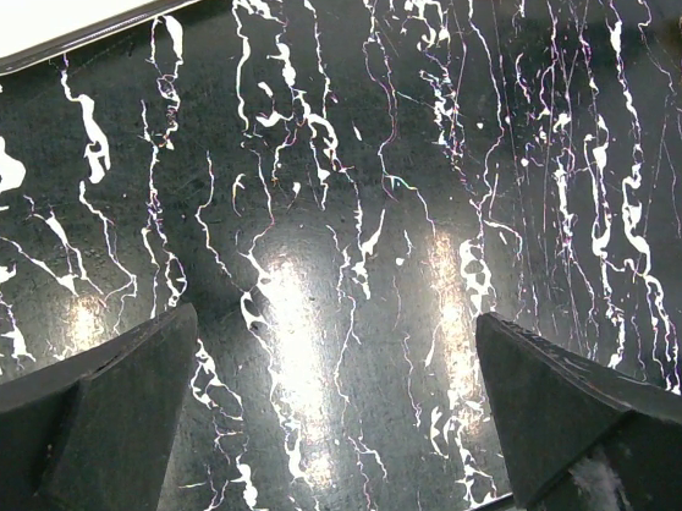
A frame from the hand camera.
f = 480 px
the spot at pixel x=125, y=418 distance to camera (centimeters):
9.8
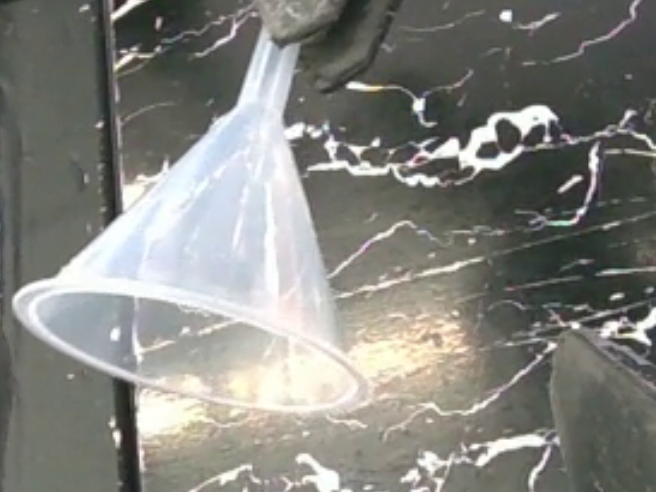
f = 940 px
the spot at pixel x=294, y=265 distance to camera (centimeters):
15.2
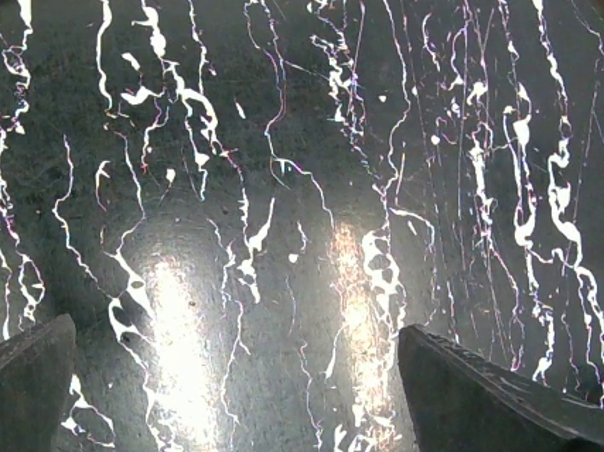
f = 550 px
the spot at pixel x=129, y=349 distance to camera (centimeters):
29.6
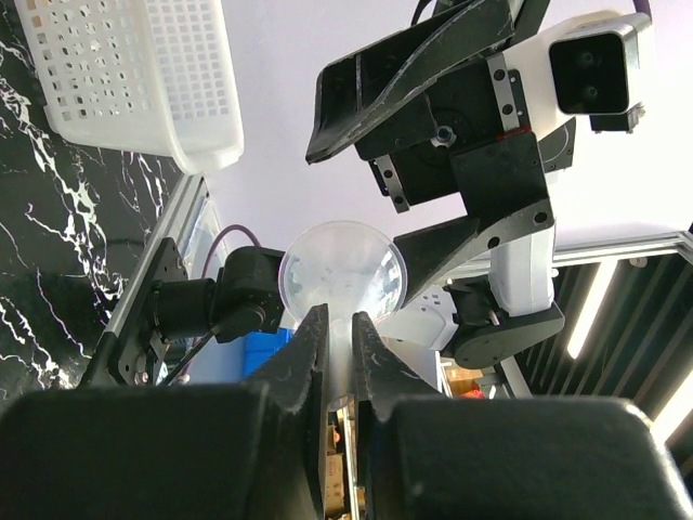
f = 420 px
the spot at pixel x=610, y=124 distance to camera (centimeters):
22.6
